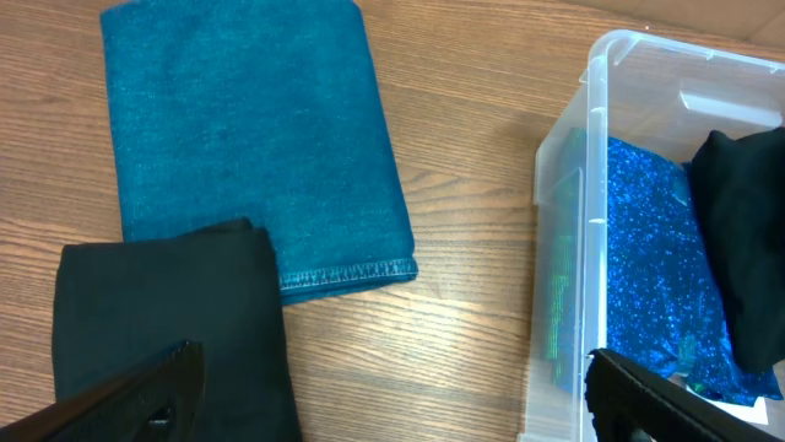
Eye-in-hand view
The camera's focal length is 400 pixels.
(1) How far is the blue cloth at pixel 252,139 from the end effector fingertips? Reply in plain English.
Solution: approx 28 cm
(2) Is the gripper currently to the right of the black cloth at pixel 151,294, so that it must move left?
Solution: Yep
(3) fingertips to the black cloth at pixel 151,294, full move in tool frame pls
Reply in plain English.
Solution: The gripper should go 16 cm left, 8 cm down and 14 cm forward.
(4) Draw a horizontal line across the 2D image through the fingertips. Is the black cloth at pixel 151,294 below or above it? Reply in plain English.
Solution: The black cloth at pixel 151,294 appears above the fingertips in the 2D image.
